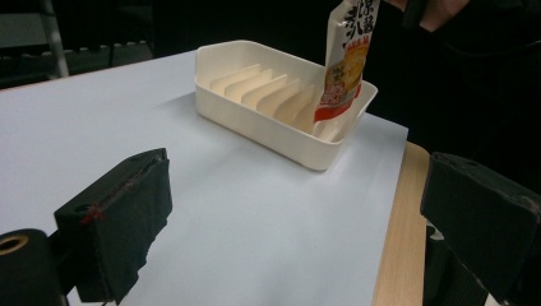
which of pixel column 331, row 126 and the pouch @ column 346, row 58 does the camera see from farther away pixel column 331, row 126
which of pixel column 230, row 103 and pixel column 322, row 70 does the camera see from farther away pixel column 322, row 70
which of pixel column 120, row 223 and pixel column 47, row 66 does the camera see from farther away pixel column 47, row 66
